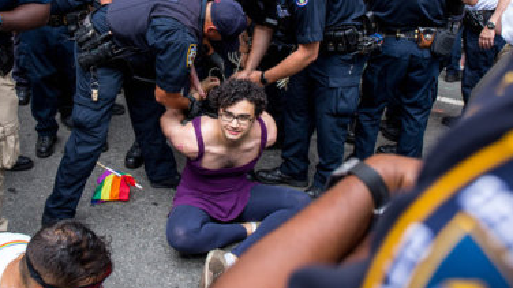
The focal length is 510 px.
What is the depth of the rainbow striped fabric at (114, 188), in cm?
361.5
